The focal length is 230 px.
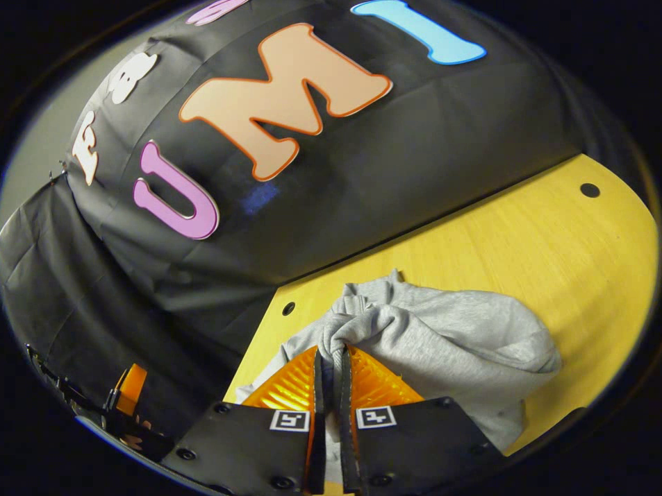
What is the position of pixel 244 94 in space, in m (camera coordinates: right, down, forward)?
(-0.181, -0.373, 0.338)

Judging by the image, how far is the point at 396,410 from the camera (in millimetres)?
59

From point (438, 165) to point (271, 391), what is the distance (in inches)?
19.16

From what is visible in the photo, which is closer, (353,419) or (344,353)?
(353,419)

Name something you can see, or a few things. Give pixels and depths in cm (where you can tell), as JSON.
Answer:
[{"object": "garment", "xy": [458, 338], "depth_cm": 23.3}, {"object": "yellow table", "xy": [542, 234]}]

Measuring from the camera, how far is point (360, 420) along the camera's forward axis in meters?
0.055

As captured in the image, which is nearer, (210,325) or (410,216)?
(410,216)

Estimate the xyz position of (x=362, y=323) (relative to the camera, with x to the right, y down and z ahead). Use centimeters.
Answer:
(2.3, 6.3, 15.4)

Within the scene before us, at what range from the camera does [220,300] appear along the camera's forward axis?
722mm

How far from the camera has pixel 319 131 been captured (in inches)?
15.62

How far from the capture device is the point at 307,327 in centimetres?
51.0

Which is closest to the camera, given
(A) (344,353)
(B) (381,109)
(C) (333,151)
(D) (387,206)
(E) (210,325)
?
(A) (344,353)

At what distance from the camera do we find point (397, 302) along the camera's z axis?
37.9 cm

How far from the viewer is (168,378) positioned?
0.600 metres

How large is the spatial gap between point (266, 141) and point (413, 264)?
1.437 feet

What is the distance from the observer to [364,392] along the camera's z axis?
0.259 ft

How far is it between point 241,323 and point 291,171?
2.217ft

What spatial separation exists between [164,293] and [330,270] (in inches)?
25.86
